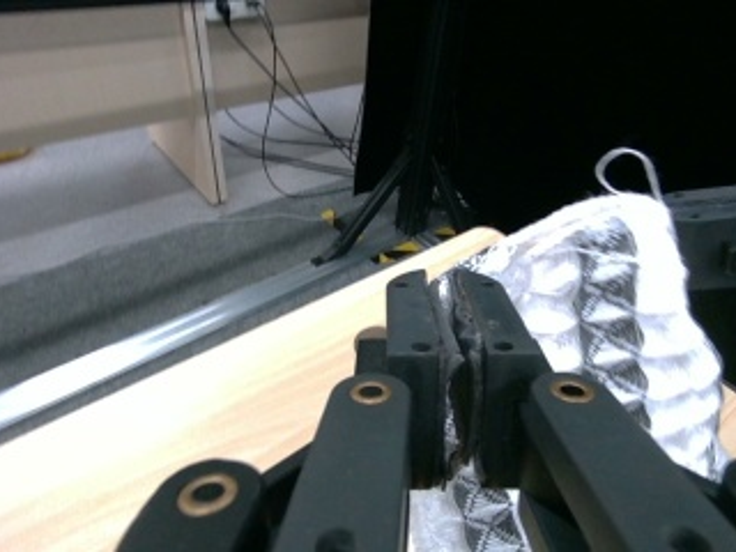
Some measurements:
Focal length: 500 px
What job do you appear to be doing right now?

I seem to be handling a white and grey patterned cloth on a wooden table.

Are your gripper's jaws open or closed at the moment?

My gripper's jaws look closed, or very nearly so.

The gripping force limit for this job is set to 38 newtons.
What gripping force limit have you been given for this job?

The gripping force limit is 38 newtons.

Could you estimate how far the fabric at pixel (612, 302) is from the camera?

12.1 cm

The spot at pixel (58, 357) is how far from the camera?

121.5 cm

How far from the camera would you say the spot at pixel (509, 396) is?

7.7 cm

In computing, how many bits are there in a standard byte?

A standard byte has eight bits.

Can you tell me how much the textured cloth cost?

No, I can't tell its price from a photo.

